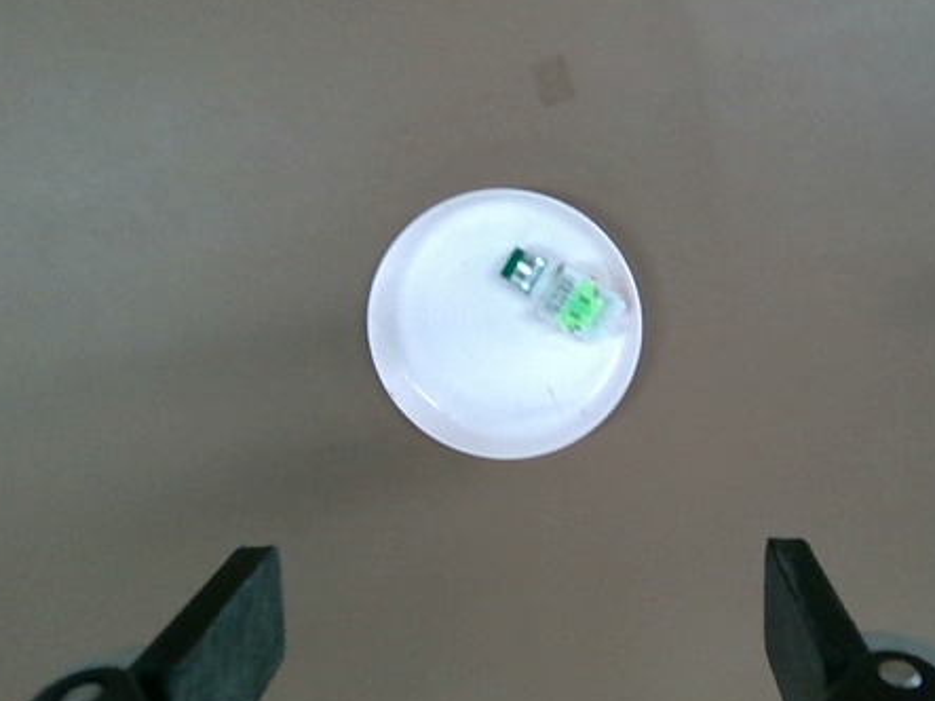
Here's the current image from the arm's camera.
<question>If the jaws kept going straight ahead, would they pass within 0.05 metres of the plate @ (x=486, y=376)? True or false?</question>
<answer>false</answer>
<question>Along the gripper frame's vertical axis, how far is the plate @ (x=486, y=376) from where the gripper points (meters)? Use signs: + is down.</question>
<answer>0.062</answer>
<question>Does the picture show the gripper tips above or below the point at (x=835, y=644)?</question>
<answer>above</answer>
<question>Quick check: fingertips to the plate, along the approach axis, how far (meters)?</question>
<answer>0.405</answer>
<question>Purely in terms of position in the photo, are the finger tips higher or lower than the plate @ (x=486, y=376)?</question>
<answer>lower</answer>
